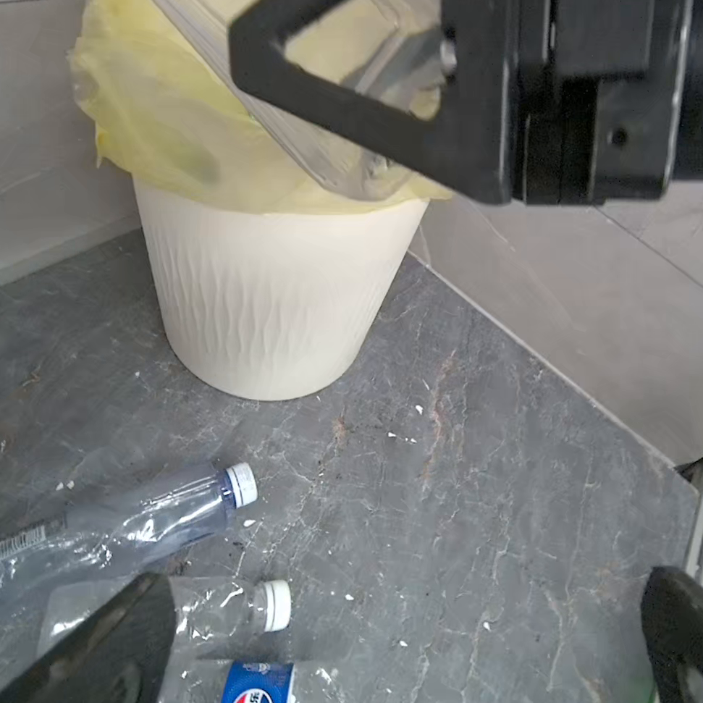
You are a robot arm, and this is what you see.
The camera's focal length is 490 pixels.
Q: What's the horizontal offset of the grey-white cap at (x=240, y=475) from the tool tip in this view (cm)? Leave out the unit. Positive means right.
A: -13.9
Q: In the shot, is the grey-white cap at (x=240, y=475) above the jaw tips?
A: yes
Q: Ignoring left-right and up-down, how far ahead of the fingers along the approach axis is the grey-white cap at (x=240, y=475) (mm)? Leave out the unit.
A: 249
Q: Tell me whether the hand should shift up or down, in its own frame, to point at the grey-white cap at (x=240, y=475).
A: down
